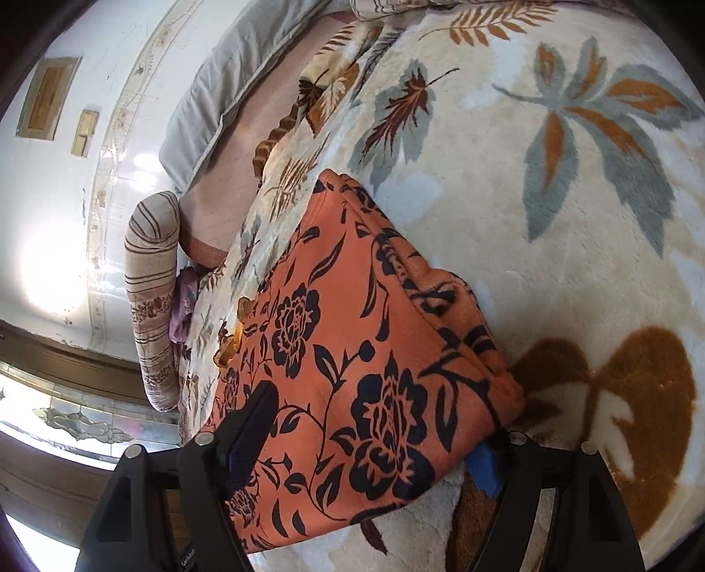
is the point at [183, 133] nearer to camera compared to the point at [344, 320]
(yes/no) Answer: No
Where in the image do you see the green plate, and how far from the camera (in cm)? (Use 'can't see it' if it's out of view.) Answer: can't see it
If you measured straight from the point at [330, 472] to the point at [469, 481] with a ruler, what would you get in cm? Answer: 7.7 centimetres
